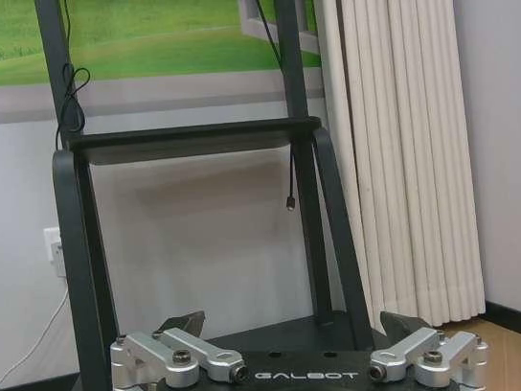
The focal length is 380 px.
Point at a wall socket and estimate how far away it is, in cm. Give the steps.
Location: (51, 234)
Opposite edges: (51, 227), (57, 276)
Apparent size = sqrt((57 - 51)**2 + (276 - 227)**2) = 49 px
Actual size ~ 12.0 cm
Depth = focal length * actual size / apparent size = 380 * 12.0 / 49 = 93.1 cm
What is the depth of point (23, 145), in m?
0.876
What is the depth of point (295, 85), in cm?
90.7
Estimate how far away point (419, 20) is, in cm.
94.1
